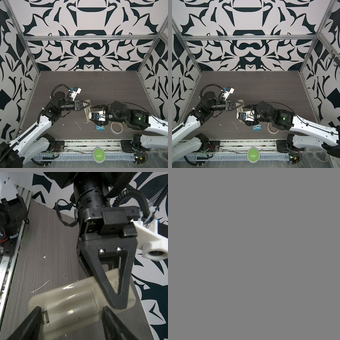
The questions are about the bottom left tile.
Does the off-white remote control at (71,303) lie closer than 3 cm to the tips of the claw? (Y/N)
Y

